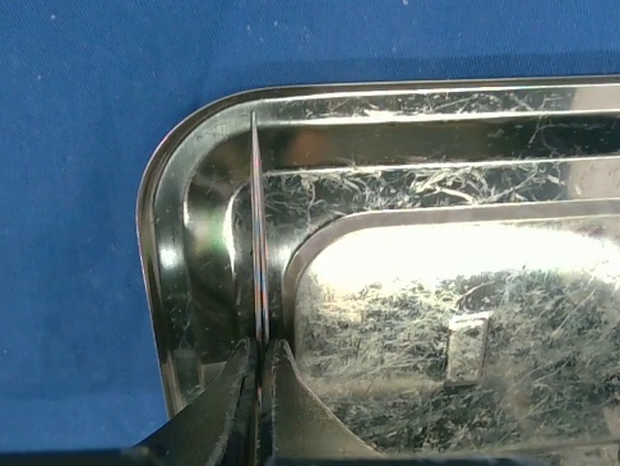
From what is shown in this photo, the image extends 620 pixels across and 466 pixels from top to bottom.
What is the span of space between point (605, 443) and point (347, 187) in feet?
0.447

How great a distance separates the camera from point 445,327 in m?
0.151

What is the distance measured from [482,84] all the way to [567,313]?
0.253ft

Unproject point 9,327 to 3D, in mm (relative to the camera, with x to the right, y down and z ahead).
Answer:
(-85, 27, 135)

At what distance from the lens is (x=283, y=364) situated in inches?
4.54

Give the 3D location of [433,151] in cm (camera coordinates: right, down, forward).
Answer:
(3.2, -2.1, 13.3)

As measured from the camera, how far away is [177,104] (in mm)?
121

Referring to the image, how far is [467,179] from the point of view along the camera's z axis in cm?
13.7

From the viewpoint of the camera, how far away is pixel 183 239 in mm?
130

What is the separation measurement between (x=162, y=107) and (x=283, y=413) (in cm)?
7.8

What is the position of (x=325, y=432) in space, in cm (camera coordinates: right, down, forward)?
(0.3, 3.2, 7.9)

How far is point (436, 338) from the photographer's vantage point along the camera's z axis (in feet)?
0.499

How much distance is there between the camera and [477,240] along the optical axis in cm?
14.3

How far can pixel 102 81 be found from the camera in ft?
0.386

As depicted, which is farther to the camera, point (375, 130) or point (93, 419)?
point (93, 419)

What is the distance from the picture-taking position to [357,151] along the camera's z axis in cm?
13.0

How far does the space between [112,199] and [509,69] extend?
0.347ft

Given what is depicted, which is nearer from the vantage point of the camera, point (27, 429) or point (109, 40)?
point (109, 40)

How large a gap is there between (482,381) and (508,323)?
22mm

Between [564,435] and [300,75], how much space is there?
15.1 centimetres
